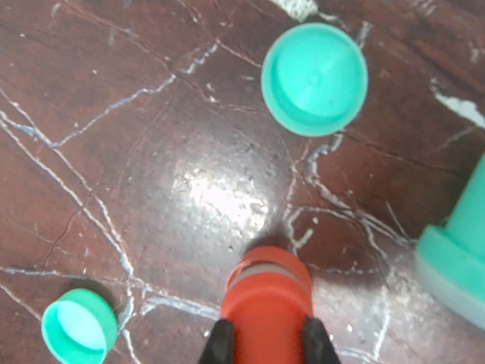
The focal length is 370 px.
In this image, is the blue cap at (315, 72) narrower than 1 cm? nope
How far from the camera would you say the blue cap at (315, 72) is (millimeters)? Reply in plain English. The camera is separated from the blue cap at (315, 72) by 97 mm.
